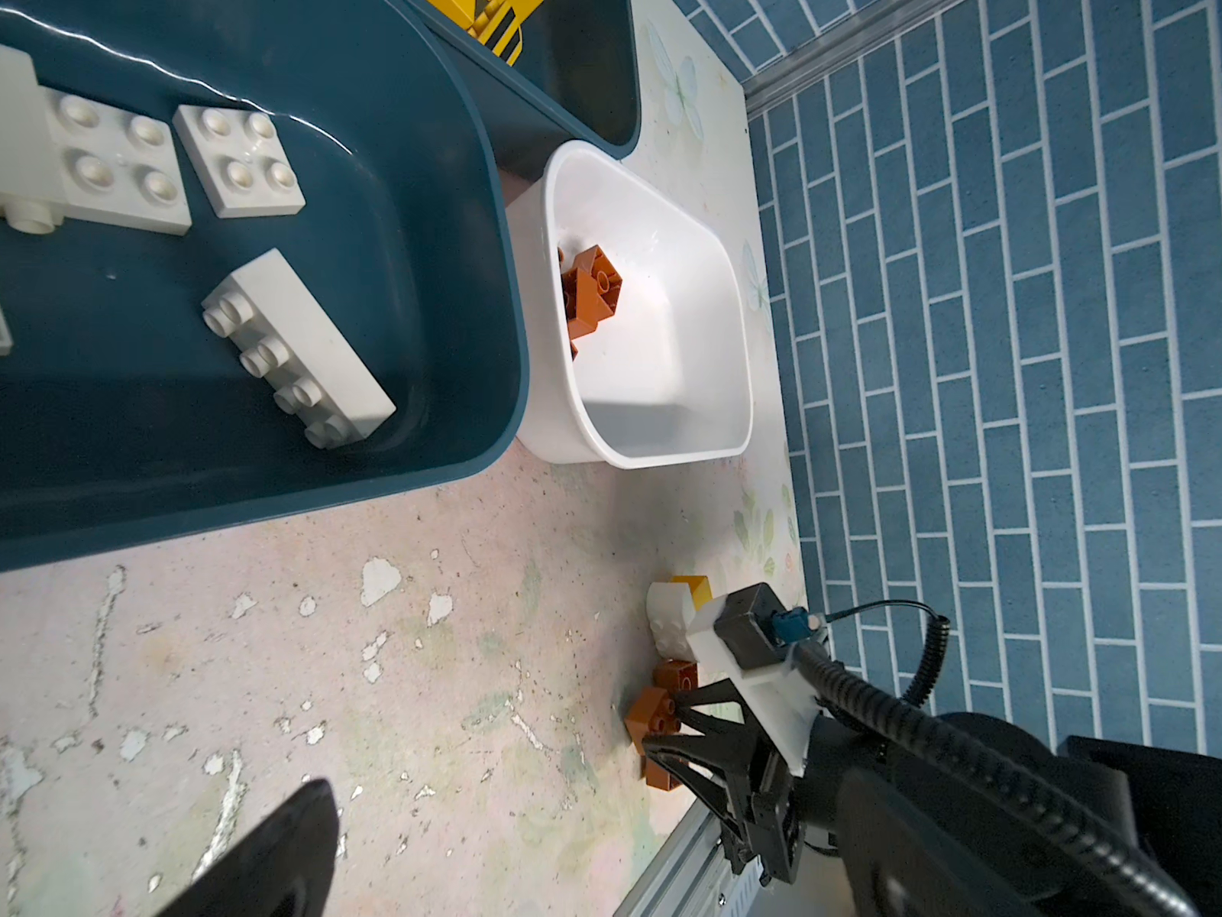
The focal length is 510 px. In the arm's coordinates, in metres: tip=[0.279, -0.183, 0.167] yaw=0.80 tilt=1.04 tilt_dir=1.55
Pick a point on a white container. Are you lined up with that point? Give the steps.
White container: at (648, 403)
Going straight down, the gripper lands at: (245, 694)
Gap right in the picture ≈ 0.276 m
Gap up in the picture ≈ 0.177 m
Picture right, in the arm's axes = (cos(yaw), sin(yaw)) = (cos(0.80), sin(0.80)) = (0.697, 0.717)
Picture up, in the arm's axes = (-sin(yaw), cos(yaw)) = (-0.717, 0.697)
Move = gap right × picture right + gap up × picture up = 0.276 × (0.697, 0.717) + 0.177 × (-0.717, 0.697) = (0.065, 0.321) m
Target = tip + move = (0.279, -0.183) + (0.065, 0.321) = (0.344, 0.138) m
Length of the move = √(0.065² + 0.321²) = 0.328 m
Lined up (within 0.02 m)? 0.328 ≥ 0.02, so no
